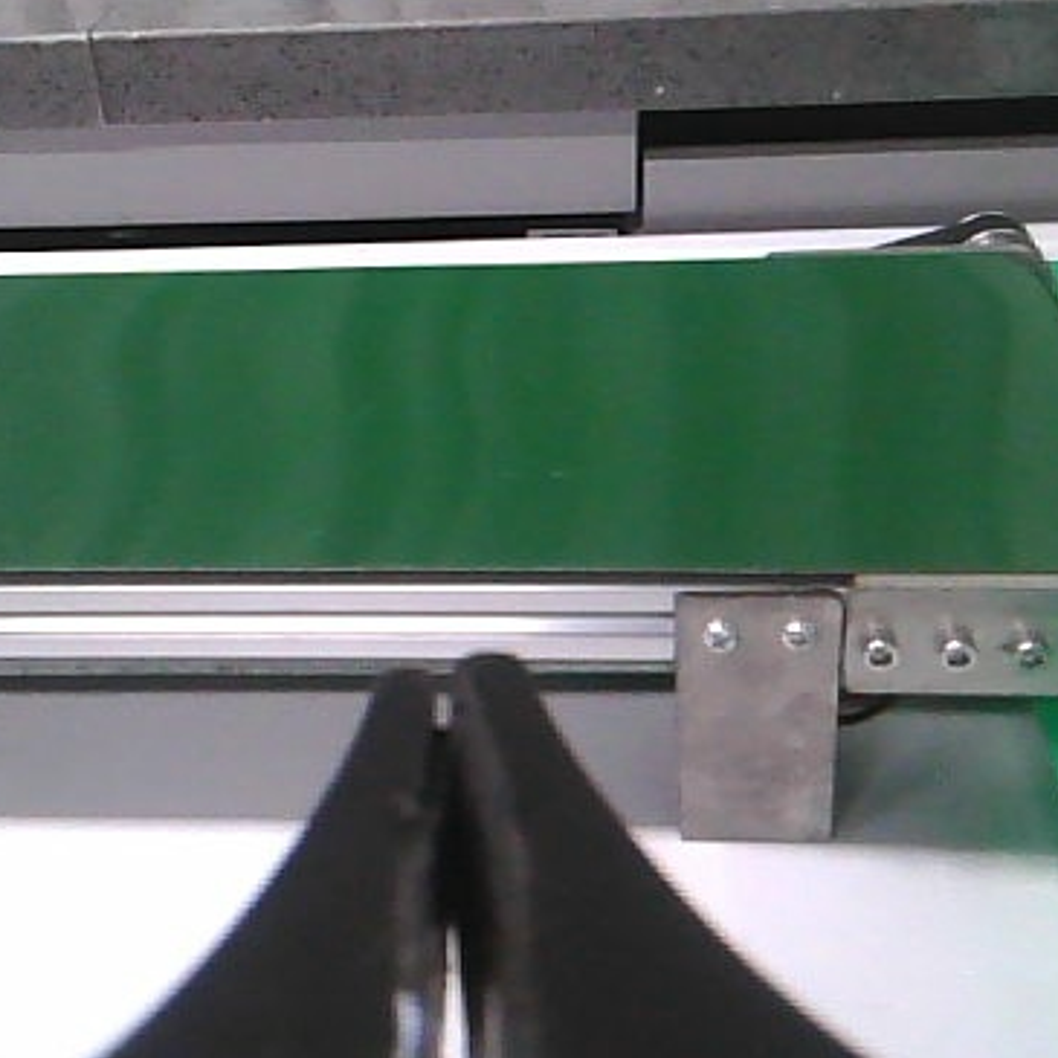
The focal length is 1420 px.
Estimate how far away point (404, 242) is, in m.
0.63
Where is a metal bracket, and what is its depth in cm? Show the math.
Location: (757, 653)
Endpoints: (679, 714), (836, 714)
Apparent size = 836 - 679 = 157 px
True size ≈ 3.3 cm
Distance from the camera = focal length × true size / apparent size = 1420 × 3.3 / 157 = 29.8 cm
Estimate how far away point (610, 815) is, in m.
0.09
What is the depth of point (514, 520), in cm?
31.9
